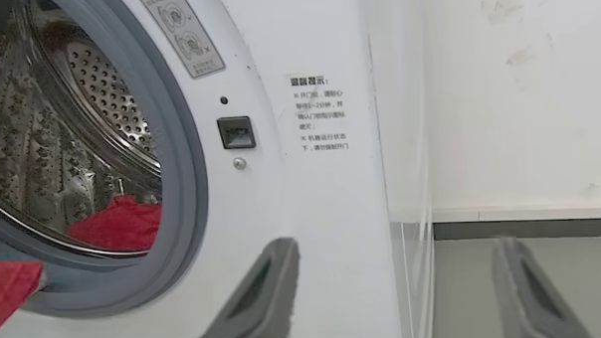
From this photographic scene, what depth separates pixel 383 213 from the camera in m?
0.324

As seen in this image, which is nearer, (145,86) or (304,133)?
(304,133)

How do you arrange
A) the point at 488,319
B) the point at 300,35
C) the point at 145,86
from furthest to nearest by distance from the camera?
1. the point at 488,319
2. the point at 145,86
3. the point at 300,35

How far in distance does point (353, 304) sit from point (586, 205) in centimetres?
73.0

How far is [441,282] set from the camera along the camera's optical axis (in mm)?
883

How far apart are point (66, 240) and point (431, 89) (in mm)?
618

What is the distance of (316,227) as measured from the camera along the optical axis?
34.1 cm

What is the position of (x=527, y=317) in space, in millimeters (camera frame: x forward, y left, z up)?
(80, -40, -26)

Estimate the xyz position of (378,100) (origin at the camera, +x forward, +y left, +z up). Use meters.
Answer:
(0.301, -0.047, 0.042)

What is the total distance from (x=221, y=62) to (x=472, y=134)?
0.679m

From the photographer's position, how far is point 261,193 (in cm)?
36.3

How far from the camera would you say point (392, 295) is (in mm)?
354

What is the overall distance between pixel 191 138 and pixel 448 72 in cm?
62.3

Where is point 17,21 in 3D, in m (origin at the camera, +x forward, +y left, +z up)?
(0.787, 0.395, 0.206)

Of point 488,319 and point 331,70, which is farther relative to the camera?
point 488,319

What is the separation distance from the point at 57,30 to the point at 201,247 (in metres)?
0.560

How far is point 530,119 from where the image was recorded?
85.1 cm

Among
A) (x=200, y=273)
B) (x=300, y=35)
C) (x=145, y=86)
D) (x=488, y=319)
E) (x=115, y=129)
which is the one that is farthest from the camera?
(x=115, y=129)

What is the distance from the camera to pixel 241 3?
0.288 m

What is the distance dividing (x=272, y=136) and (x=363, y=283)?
12.4cm

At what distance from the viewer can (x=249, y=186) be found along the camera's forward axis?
1.194 ft

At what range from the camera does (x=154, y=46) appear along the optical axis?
1.115ft
